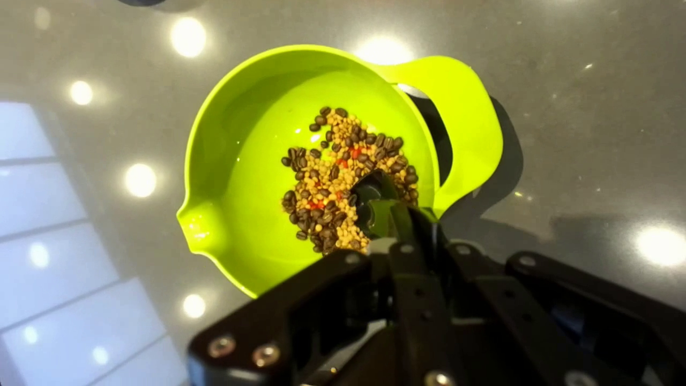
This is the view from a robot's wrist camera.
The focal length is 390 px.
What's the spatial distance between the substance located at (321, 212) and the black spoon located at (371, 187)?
8.3 cm

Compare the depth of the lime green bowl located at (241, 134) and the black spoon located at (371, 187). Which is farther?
the lime green bowl

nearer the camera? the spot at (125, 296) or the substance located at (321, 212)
the substance located at (321, 212)

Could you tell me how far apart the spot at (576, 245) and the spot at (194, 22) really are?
38.8 cm

